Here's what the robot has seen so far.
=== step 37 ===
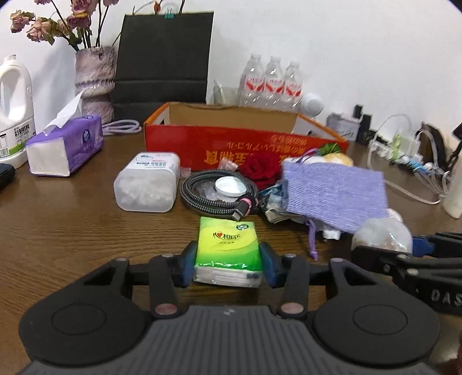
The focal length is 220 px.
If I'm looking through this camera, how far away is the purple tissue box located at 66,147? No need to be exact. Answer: approx. 0.25 m
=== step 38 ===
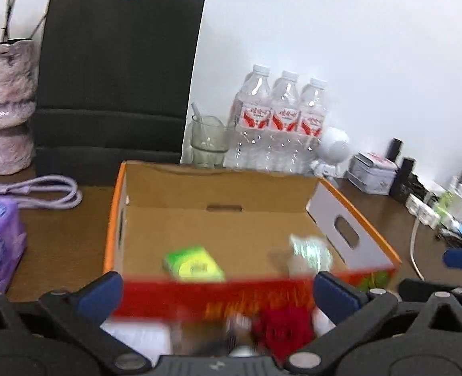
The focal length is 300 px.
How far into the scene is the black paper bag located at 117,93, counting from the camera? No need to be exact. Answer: approx. 0.43 m
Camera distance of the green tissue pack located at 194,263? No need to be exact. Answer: approx. 0.32 m
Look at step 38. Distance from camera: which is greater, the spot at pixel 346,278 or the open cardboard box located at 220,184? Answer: the open cardboard box located at 220,184
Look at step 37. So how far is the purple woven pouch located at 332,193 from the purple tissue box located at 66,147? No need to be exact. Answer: approx. 0.36 m
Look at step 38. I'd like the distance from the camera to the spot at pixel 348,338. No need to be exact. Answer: approx. 0.07 m
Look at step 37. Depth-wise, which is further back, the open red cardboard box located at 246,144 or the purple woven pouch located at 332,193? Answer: the open red cardboard box
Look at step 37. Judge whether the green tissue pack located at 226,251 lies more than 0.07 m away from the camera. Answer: yes
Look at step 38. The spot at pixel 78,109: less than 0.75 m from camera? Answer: yes
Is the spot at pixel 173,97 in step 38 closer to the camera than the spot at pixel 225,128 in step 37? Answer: no
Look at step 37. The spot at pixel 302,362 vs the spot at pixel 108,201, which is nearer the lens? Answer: the spot at pixel 302,362
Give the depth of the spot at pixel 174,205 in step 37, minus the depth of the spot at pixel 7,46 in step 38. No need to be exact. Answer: -0.09 m
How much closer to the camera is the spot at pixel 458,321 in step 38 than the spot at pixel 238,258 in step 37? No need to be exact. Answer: 0.07 m
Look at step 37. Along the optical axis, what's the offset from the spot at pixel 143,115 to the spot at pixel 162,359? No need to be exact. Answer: approx. -0.48 m
